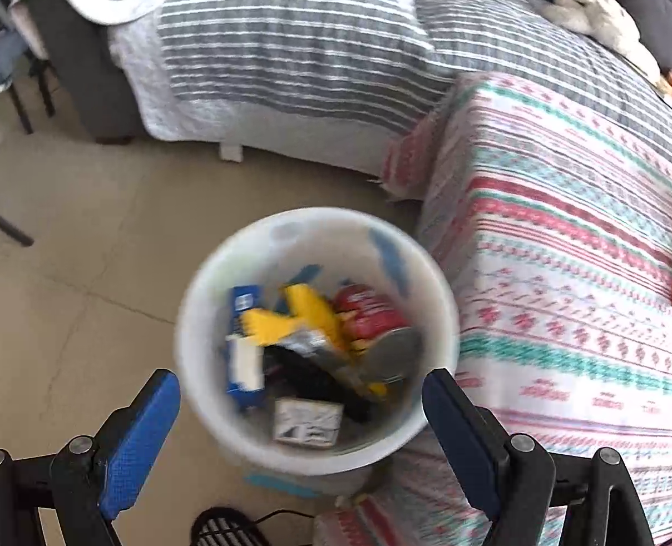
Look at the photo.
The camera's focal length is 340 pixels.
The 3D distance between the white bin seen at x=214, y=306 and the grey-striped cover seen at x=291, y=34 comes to 15.4 in.
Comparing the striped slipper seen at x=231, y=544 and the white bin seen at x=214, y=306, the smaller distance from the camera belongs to the white bin.
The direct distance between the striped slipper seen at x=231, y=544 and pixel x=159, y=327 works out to 14.3 in.
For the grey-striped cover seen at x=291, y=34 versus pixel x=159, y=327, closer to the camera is the grey-striped cover seen at x=291, y=34.
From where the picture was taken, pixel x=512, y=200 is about 10.4 in away.
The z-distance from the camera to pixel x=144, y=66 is 17.6 in.
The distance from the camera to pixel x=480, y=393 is 7.6 in.
